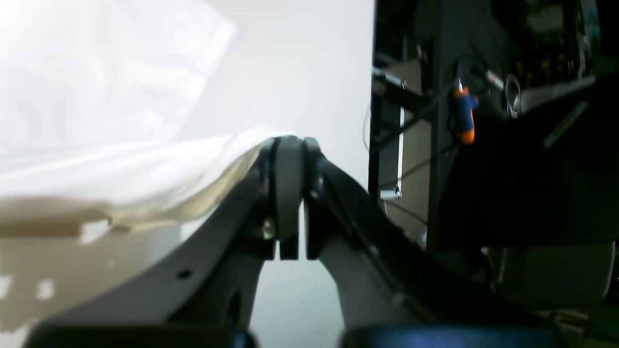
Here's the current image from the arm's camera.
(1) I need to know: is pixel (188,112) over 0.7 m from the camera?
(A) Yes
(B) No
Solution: (B) No
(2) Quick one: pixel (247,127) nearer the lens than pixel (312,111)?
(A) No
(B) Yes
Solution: (B) Yes
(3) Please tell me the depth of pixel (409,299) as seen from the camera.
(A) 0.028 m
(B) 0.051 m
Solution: (B) 0.051 m
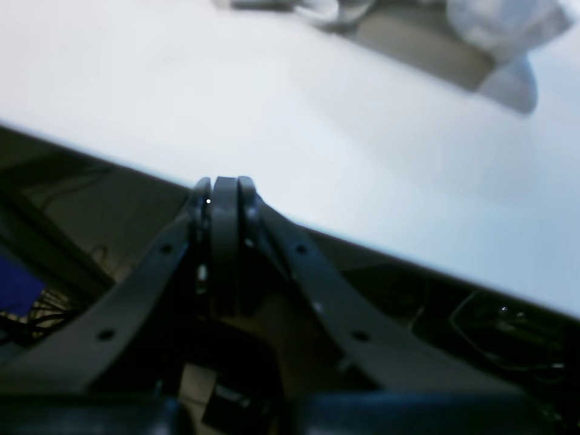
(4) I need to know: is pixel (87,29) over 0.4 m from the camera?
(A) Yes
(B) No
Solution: (B) No
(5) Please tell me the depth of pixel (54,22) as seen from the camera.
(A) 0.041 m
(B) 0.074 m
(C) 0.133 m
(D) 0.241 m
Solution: (D) 0.241 m
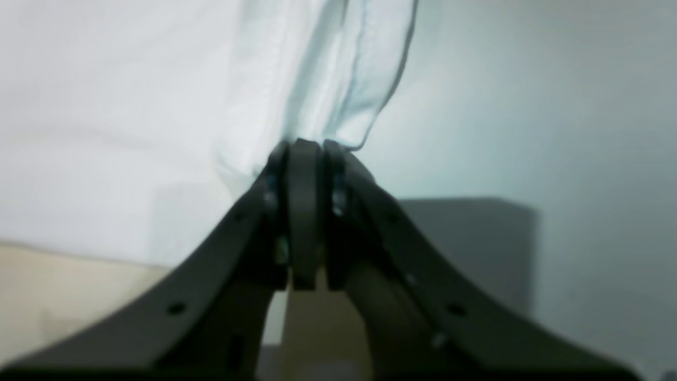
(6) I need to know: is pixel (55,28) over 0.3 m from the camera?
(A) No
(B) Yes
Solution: (A) No
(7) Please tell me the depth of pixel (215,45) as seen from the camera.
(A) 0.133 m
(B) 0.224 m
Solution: (A) 0.133 m
